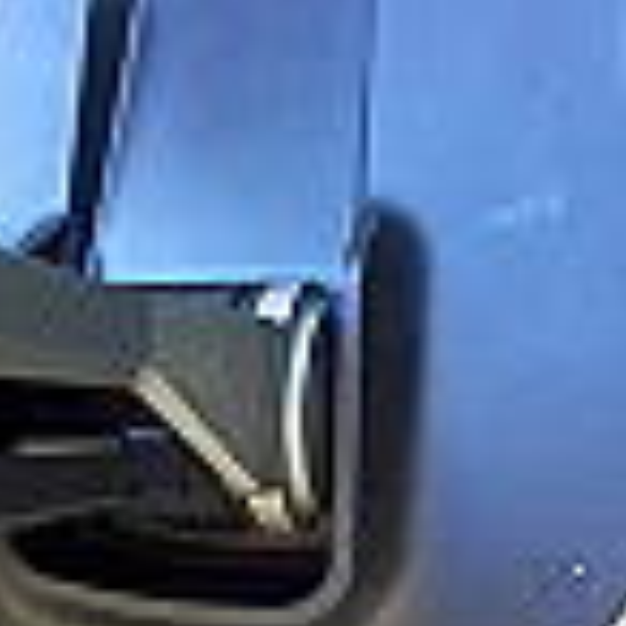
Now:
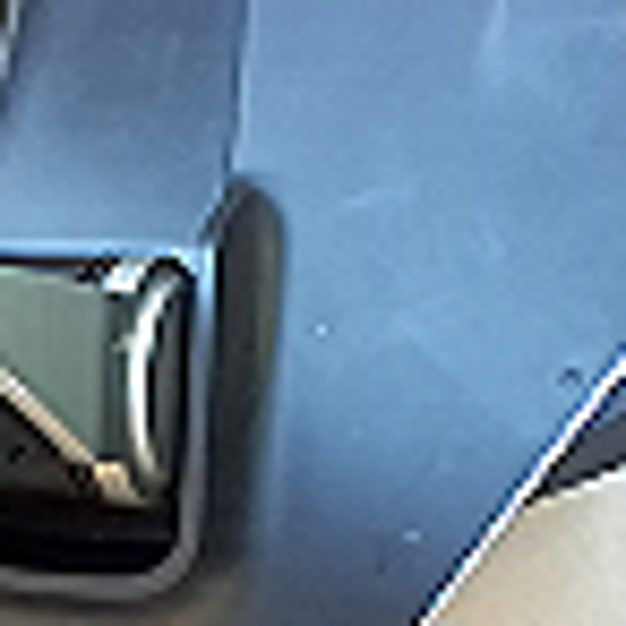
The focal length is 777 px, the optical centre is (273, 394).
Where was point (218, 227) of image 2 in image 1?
[360, 249]
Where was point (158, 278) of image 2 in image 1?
[307, 304]
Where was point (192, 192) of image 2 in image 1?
[328, 215]
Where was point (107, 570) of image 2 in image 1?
[264, 596]
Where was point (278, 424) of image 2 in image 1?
[434, 444]
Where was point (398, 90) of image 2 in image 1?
[540, 99]
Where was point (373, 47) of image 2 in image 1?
[510, 58]
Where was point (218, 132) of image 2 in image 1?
[349, 153]
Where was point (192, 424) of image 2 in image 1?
[345, 447]
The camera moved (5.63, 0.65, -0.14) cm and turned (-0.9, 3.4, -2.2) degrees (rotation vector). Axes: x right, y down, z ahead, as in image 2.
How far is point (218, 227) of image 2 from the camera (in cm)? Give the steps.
Same point in image 1: (360, 249)
Lens distortion: small
With the camera's turn undone = (360, 249) rotated by (0.9, -3.4, 2.2) degrees = (319, 240)
Shift in x = 319 - 218 = 101 px
Pixels from centre = 319 - 273 = 46 px
Depth = (focal length × move right - pixels from centre × move ahead) / shift = (777 × 5.63 - 46 × (-0.14)) / 101 = (4374.51 - (-6.44)) / 101 = 4380.95 / 101 = 43.4 cm
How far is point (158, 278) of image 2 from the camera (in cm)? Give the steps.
Same point in image 1: (307, 304)
Lens distortion: small
With the camera's turn undone = (307, 304) rotated by (0.9, -3.4, 2.2) degrees = (265, 292)
Shift in x = 265 - 158 = 107 px
Pixels from centre = 265 - 273 = -8 px
Depth = (focal length × move right - pixels from centre × move ahead) / shift = (777 × 5.63 - (-8) × (-0.14)) / 107 = (4374.51 - 1.12) / 107 = 4373.39 / 107 = 40.9 cm
